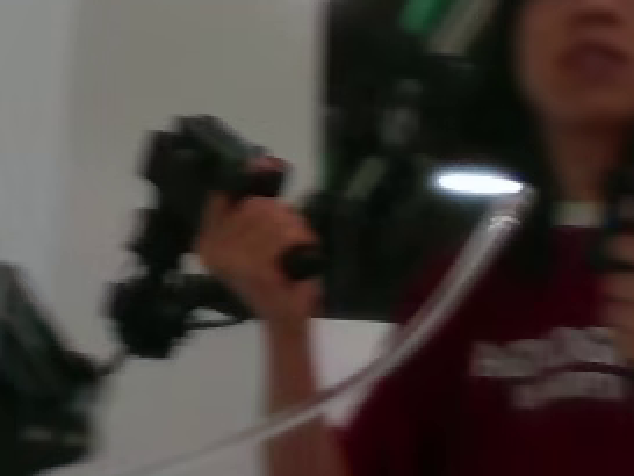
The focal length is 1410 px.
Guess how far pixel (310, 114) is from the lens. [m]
About 2.02 metres

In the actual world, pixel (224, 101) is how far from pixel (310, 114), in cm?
About 12 centimetres

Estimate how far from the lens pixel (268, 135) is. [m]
About 2.00 metres

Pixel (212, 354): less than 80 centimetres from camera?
Nope

